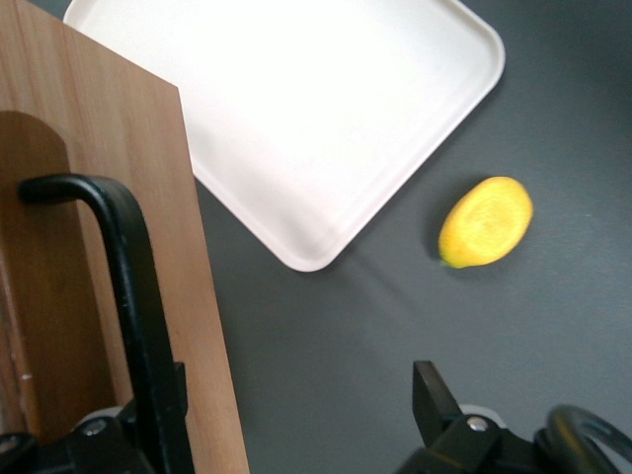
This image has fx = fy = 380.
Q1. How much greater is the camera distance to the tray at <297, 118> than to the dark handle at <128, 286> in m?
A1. 0.256

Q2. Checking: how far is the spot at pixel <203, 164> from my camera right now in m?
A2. 0.388

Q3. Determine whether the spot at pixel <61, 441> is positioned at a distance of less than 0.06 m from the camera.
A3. No.

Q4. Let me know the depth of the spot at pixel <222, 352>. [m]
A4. 0.223

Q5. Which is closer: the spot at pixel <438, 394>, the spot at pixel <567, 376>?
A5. spot at pixel <438, 394>

